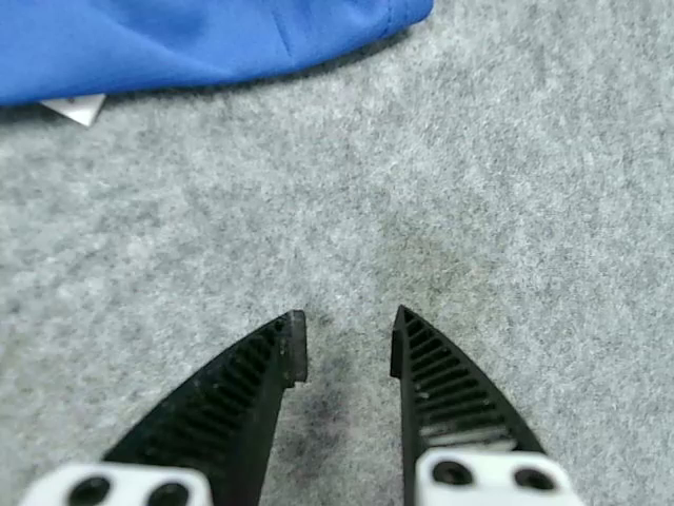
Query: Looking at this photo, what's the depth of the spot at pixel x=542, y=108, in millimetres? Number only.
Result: 162
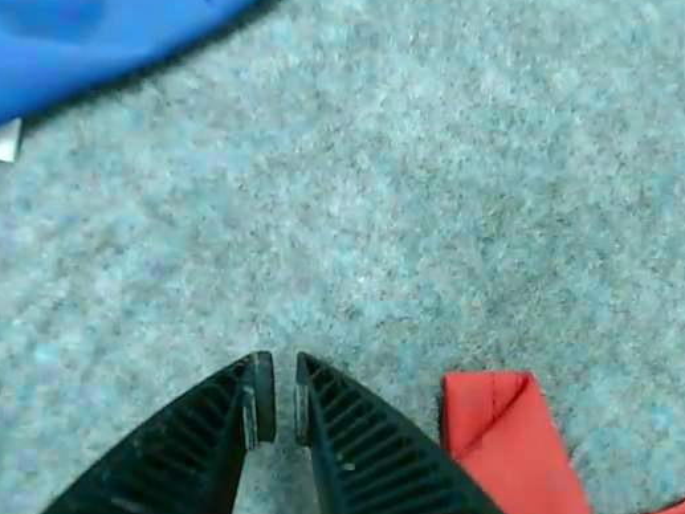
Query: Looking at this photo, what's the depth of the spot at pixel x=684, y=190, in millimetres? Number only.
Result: 169
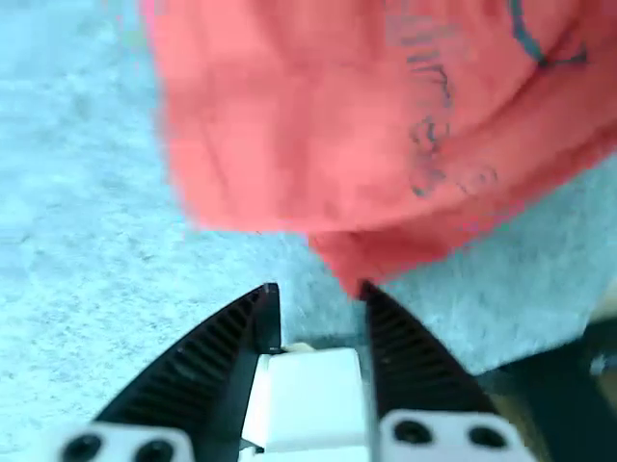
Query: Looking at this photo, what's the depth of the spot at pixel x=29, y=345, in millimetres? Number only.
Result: 227
